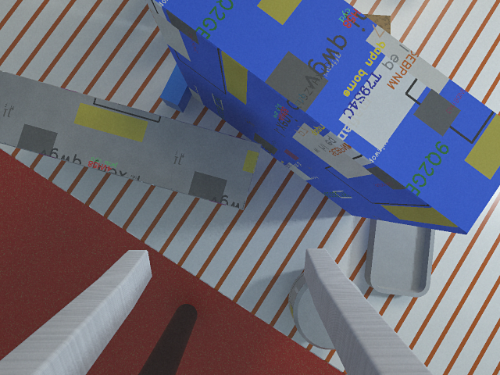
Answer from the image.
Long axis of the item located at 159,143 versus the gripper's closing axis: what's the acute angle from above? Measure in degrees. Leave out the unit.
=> 16
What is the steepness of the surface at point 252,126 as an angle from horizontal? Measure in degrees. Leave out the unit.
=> 90
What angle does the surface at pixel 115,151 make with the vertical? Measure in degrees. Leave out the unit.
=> 90
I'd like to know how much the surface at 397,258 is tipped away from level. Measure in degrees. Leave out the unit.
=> 0
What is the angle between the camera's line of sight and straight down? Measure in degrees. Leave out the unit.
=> 3
